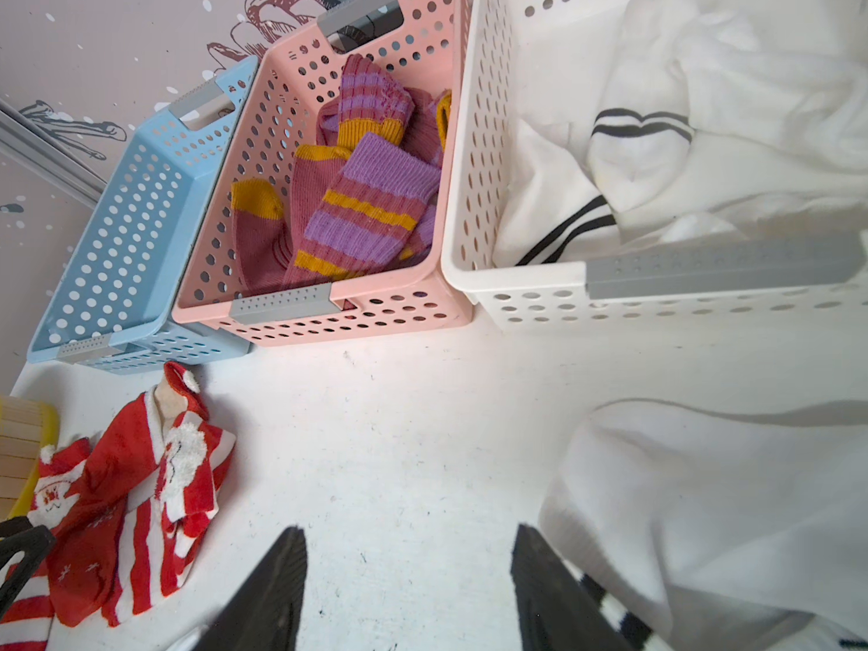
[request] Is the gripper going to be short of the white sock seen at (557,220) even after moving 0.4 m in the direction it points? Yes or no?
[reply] No.
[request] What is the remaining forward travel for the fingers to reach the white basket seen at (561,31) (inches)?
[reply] 13.3 in or so.
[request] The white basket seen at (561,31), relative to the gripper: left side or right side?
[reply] Should be right.
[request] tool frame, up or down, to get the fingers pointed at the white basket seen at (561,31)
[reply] Move up.
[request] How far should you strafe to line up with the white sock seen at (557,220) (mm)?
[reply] It comes to 93 mm to the right.
